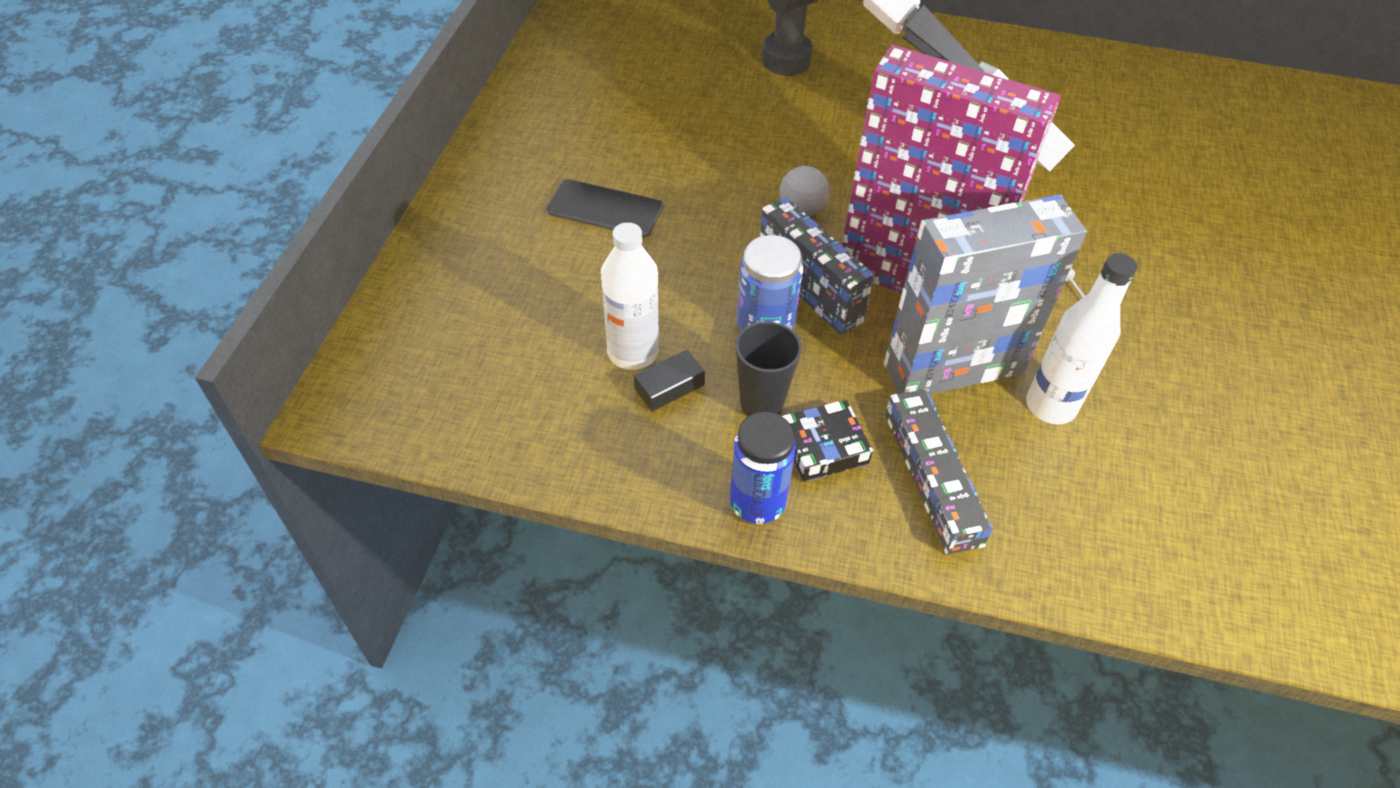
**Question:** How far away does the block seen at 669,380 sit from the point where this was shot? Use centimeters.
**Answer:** about 115.4 cm

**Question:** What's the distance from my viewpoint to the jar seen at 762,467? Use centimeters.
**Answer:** about 98.6 cm

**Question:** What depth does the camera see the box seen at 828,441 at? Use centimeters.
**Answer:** about 110.7 cm

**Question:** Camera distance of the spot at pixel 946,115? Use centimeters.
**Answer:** about 106.4 cm

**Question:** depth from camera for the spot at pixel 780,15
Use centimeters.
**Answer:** about 149.6 cm

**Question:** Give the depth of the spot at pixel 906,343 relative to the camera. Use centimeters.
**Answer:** about 113.1 cm

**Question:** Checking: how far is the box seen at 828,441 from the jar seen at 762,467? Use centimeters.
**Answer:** about 14.7 cm

